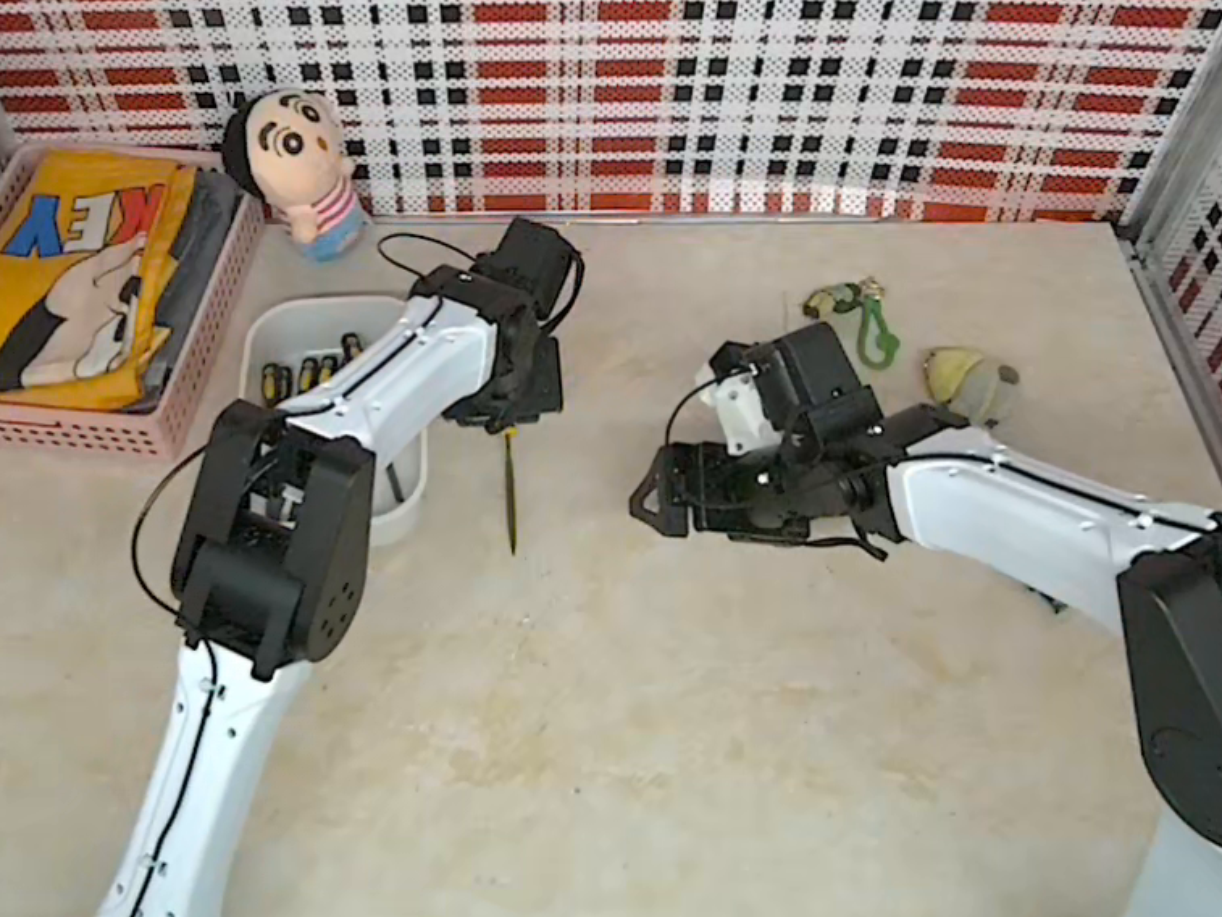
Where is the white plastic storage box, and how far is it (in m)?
(281, 328), 1.079 m
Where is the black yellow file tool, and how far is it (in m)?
(507, 462), 1.047 m
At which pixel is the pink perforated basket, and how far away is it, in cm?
(57, 296), 108.6 cm
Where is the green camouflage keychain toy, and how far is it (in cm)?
(820, 302), 115.5 cm
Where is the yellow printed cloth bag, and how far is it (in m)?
(75, 284), 1.091 m
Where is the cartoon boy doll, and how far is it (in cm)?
(281, 146), 110.3 cm
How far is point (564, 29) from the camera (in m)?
1.12
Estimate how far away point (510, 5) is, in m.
1.09
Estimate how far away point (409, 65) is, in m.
1.15
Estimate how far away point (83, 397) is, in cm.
102.5
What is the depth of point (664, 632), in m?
0.95
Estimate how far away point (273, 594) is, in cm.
63.9
